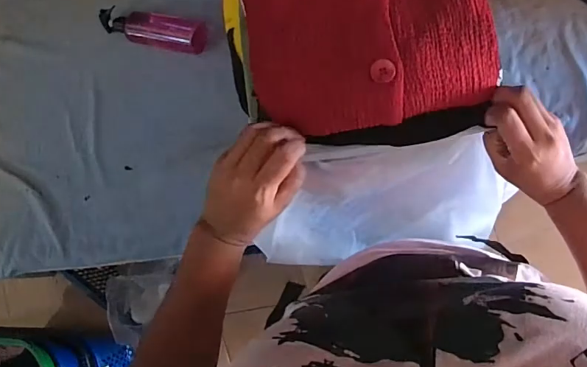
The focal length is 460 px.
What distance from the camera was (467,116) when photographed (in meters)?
0.391

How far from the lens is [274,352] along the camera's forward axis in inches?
10.31

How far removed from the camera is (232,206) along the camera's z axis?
1.330 feet

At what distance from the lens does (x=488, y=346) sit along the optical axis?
219 mm

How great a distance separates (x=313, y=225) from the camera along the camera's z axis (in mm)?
568

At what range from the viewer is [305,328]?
10.81 inches

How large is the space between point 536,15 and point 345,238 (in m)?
0.441

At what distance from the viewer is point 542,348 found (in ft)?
0.673

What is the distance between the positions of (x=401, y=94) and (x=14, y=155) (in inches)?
26.37

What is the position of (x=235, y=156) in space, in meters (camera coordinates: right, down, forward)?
(-0.051, -0.023, 0.401)

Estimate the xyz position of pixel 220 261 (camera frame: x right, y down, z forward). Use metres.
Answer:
(-0.071, 0.076, 0.430)

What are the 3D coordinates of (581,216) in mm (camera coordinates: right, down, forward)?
(266, 43, 367)

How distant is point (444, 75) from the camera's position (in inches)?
14.21

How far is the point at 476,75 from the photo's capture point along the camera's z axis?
365 mm
